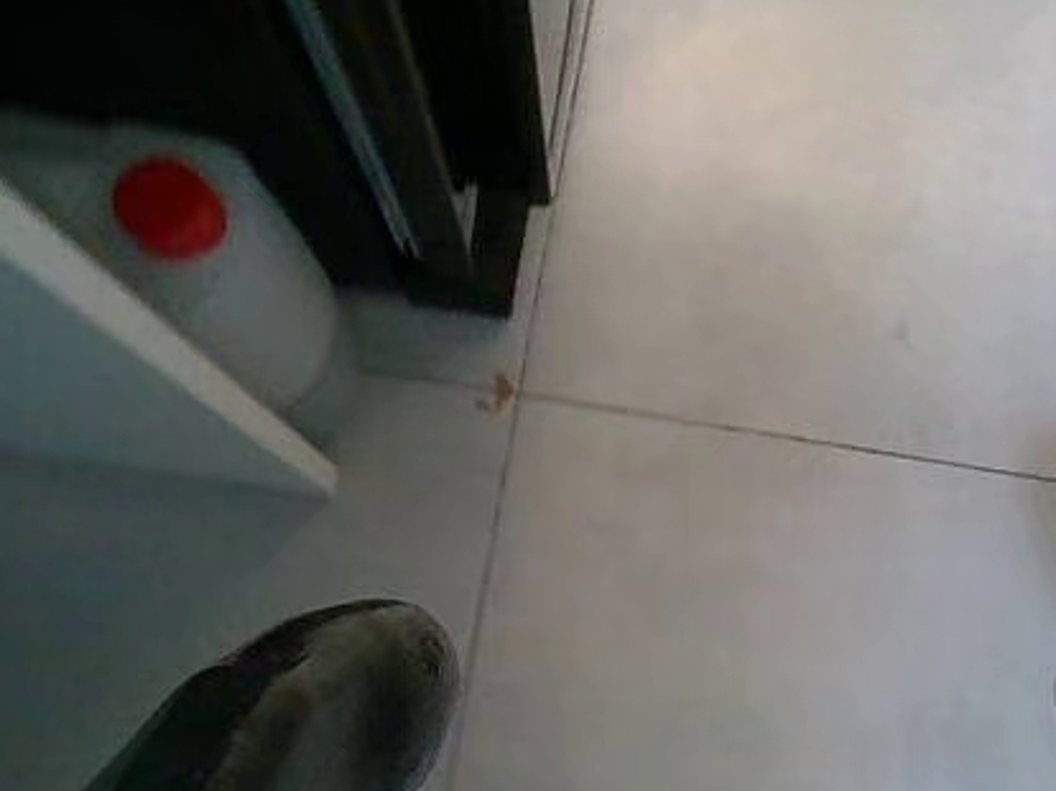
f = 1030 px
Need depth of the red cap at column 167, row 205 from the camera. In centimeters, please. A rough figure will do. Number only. 45
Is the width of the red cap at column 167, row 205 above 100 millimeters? No
